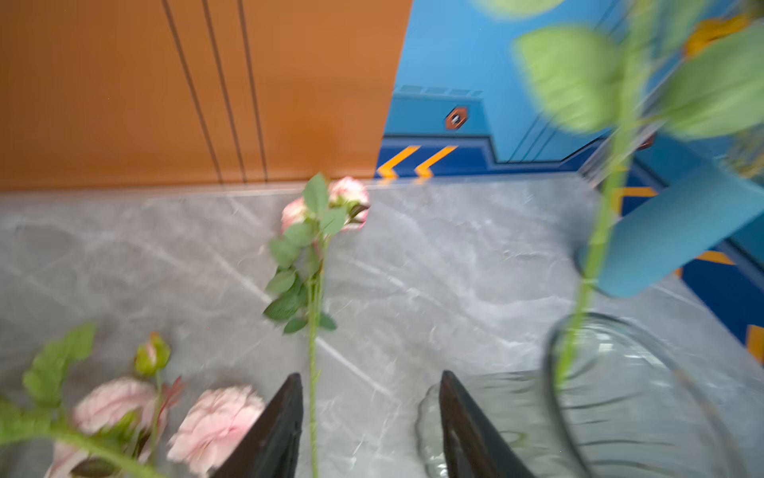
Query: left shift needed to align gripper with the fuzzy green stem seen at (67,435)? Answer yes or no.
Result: Yes
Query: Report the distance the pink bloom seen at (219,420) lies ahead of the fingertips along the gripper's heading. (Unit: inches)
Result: 3.1
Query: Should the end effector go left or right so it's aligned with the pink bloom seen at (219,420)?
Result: left
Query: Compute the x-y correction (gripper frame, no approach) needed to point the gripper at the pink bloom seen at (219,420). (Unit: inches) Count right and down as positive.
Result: [-5.1, 5.9]
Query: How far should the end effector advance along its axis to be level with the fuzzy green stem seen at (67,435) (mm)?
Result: 61
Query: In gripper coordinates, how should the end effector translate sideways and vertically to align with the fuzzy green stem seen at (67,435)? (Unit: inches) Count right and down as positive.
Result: [-9.2, 5.3]
